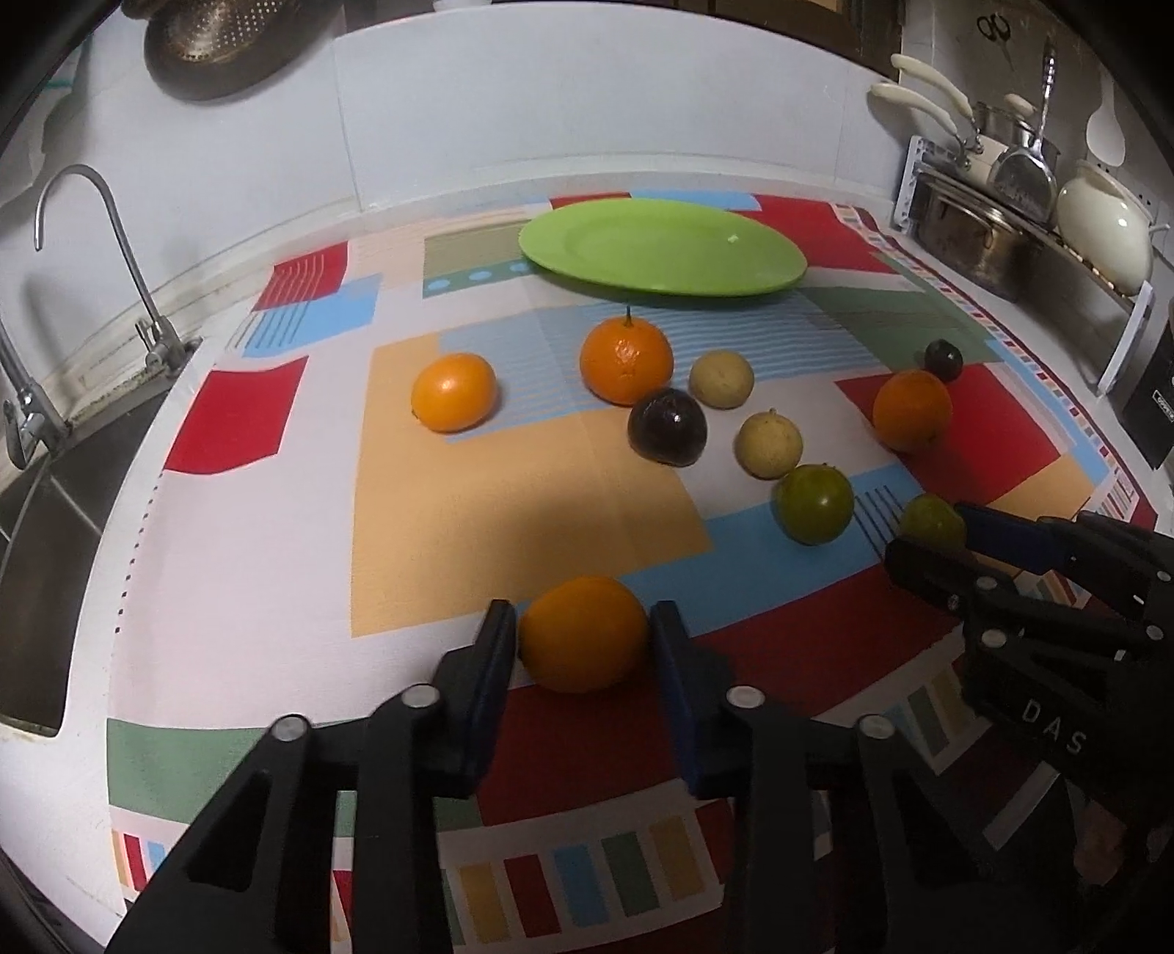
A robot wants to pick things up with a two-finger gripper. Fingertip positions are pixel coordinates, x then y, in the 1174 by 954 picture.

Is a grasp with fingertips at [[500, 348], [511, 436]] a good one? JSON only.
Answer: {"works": false, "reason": "slips"}

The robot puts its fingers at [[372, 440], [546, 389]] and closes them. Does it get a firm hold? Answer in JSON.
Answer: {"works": true}

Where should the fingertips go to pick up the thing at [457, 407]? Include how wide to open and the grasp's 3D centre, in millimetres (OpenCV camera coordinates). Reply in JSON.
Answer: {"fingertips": [[408, 447], [503, 376]], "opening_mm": 56, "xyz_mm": [-54, -39, 187]}

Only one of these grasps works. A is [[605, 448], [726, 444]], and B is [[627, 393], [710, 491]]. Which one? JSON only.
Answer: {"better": "A", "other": "blocked"}

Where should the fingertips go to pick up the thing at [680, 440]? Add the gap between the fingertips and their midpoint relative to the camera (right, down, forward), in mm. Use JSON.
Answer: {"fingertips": [[577, 459], [744, 426]], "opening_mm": 71, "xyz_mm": [33, -22, 172]}

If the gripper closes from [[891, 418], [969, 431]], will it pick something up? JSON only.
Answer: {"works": false, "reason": "finger_hits_object"}

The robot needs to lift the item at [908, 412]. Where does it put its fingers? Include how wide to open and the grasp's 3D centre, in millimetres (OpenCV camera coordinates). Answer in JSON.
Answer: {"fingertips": [[832, 421], [960, 442]], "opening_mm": 83, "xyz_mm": [151, -31, 171]}

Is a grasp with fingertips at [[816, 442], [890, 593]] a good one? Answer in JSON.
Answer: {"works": false, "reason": "slips"}

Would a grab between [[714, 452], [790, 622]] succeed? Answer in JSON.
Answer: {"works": false, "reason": "misses"}

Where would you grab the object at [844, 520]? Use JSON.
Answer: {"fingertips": [[743, 512], [862, 517]]}

